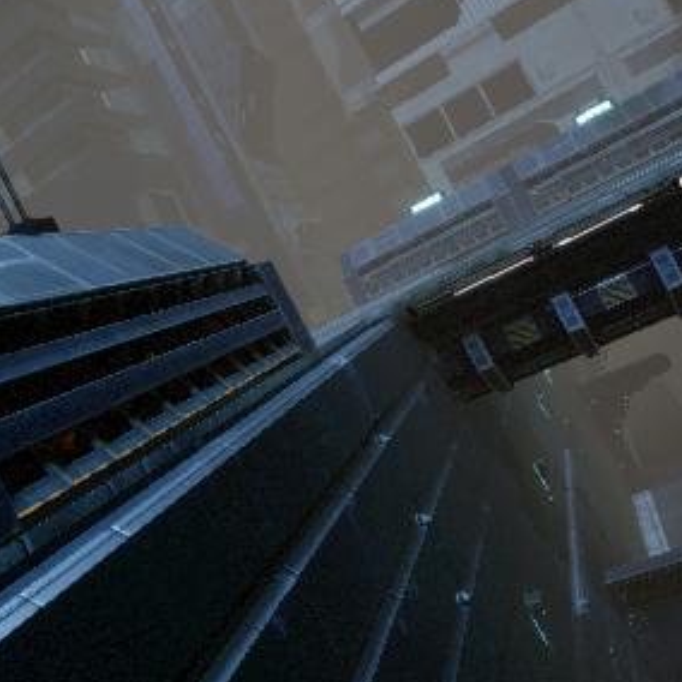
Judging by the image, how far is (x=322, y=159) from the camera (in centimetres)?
6693

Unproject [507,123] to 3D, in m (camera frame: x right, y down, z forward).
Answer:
(9.94, -13.52, 49.28)

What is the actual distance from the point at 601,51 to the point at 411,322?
4182 cm

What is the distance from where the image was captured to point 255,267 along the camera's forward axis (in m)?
8.48

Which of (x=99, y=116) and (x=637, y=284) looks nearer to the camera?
(x=637, y=284)

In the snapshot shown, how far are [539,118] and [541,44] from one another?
4371mm

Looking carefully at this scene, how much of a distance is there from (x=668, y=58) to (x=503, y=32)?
397 inches

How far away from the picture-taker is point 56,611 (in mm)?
3229

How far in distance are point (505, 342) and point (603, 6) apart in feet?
139

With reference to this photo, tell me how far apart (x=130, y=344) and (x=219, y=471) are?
162 centimetres

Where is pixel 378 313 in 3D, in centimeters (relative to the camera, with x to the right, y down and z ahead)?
(46, -41, 1129)

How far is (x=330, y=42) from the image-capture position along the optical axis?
2124 inches

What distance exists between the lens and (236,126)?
159 feet

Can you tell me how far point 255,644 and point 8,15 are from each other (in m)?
42.9

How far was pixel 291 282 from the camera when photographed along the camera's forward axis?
46.6m

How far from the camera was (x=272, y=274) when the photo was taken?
28.9ft

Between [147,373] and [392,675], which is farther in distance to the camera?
[392,675]

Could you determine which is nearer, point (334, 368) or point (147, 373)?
point (147, 373)

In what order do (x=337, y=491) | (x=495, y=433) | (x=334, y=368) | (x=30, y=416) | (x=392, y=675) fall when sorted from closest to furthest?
(x=30, y=416)
(x=392, y=675)
(x=337, y=491)
(x=334, y=368)
(x=495, y=433)

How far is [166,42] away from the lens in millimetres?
46261

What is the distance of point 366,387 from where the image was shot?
8.57m

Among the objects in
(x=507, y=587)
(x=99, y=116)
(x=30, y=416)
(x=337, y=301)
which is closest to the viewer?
(x=30, y=416)

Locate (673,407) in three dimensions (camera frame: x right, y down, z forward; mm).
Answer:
(16781, 3341, 43132)
